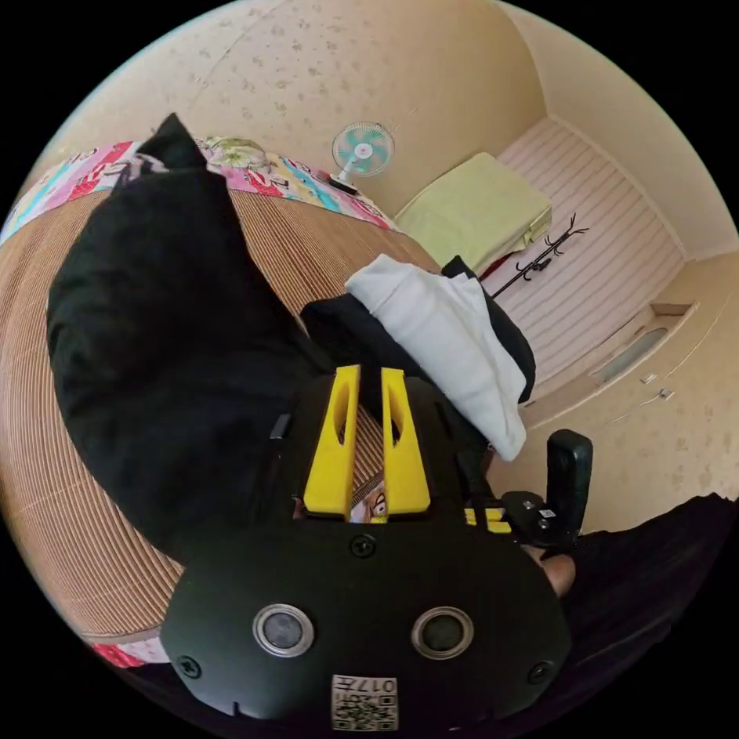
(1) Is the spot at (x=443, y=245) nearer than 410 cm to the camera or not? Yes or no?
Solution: Yes.
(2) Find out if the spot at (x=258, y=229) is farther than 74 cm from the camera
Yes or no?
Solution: No.
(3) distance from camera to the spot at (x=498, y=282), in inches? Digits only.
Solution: 77.7
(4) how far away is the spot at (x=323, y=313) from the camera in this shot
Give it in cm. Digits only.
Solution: 33.0
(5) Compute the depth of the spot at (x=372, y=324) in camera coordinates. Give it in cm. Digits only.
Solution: 32.8
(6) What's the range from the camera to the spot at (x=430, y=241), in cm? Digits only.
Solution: 189.7
